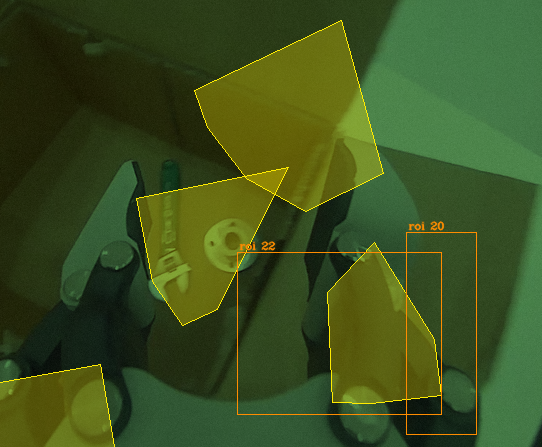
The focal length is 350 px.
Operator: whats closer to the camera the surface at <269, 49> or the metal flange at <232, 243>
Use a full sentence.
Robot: Of the surface at <269, 49> and the metal flange at <232, 243>, nearest the camera position is the surface at <269, 49>.
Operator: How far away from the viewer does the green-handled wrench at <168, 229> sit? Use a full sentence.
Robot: Along the camera's viewing axis, the green-handled wrench at <168, 229> is 37 cm out.
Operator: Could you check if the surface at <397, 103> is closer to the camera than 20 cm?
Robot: no
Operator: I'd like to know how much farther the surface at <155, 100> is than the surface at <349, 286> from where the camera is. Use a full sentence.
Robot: Along the optical axis, the surface at <155, 100> is offset behind the surface at <349, 286> by 24 cm.
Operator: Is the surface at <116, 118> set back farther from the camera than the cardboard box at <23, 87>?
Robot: yes
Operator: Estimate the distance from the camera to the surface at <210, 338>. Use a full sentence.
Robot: The range from the camera to the surface at <210, 338> is 36 cm.
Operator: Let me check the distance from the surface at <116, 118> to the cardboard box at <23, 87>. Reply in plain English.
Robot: Straight-line distance, the surface at <116, 118> to the cardboard box at <23, 87>: 10 cm.
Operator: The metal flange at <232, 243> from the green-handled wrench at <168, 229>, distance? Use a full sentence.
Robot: The segment joining the metal flange at <232, 243> and the green-handled wrench at <168, 229> has a length of 7 cm.
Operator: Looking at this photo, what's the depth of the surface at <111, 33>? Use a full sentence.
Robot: Along the camera's viewing axis, the surface at <111, 33> is 26 cm out.
